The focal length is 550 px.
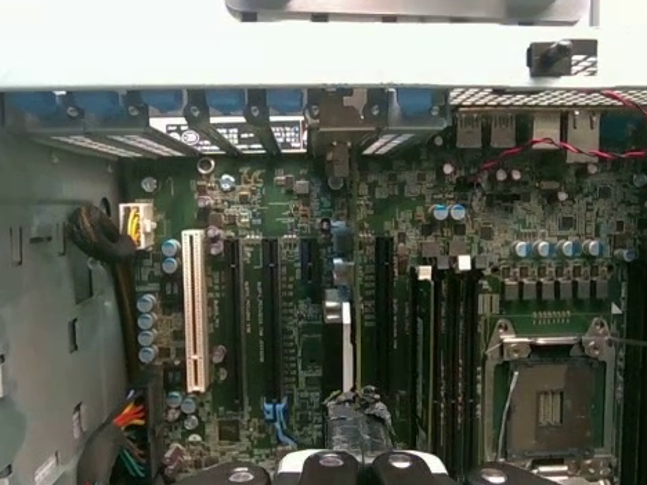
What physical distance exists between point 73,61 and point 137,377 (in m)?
0.194

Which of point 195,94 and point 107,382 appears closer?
point 195,94

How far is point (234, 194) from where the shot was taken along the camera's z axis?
296mm

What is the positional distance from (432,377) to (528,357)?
0.058m

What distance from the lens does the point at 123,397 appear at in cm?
29.5

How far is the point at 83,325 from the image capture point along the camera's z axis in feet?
0.818

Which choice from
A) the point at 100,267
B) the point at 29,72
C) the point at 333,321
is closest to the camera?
the point at 29,72

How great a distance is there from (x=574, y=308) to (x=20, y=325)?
27.5 cm

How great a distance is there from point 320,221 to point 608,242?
0.536 ft

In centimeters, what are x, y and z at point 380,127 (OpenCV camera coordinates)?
(2.0, -4.0, 18.9)

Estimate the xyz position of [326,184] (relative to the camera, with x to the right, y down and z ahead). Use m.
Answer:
(0.002, -0.032, 0.298)

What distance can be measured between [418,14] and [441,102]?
0.484 feet

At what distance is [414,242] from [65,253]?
0.570ft

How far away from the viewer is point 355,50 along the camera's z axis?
0.145 metres

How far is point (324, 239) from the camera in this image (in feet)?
0.976

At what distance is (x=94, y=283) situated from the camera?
0.255 m

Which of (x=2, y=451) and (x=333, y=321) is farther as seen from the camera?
(x=333, y=321)

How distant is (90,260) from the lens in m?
0.249

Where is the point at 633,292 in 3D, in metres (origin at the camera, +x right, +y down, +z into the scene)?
(0.176, 0.028, 0.305)

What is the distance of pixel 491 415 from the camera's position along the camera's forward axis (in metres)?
0.306

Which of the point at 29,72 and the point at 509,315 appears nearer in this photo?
the point at 29,72

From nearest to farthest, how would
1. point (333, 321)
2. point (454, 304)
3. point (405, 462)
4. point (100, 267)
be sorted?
point (405, 462), point (333, 321), point (100, 267), point (454, 304)

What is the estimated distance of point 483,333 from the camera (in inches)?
11.97
